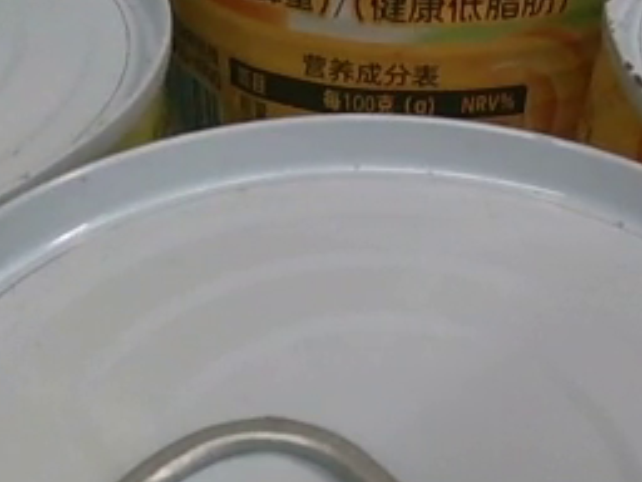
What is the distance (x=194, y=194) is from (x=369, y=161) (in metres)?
0.015

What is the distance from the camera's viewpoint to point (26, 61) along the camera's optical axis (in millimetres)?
94

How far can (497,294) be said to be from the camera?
70 millimetres

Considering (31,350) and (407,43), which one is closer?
(31,350)

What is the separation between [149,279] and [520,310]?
2.7 cm

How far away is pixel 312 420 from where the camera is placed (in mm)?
61

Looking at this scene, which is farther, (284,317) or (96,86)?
(96,86)

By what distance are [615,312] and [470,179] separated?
18mm

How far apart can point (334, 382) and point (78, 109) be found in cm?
3.9

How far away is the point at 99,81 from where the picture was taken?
92 millimetres

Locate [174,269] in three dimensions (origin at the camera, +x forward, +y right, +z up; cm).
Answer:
(7.3, -1.1, -0.2)

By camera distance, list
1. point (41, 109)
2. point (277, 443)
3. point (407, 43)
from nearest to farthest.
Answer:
point (277, 443), point (41, 109), point (407, 43)

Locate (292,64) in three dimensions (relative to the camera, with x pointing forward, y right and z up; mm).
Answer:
(119, -3, 21)

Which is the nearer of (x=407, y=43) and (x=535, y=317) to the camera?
(x=535, y=317)

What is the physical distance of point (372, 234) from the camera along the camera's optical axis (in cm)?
7.6

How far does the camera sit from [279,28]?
0.383 feet

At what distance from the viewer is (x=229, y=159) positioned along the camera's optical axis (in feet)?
0.267

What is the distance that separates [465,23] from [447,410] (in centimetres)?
6.2

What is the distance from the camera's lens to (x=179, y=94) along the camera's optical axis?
5.54 inches

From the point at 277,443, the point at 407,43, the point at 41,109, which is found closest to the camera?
the point at 277,443

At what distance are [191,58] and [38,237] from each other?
2.45 inches

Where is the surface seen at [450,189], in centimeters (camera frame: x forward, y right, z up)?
(8.0, 1.1, 0.4)

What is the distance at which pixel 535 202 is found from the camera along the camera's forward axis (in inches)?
3.11
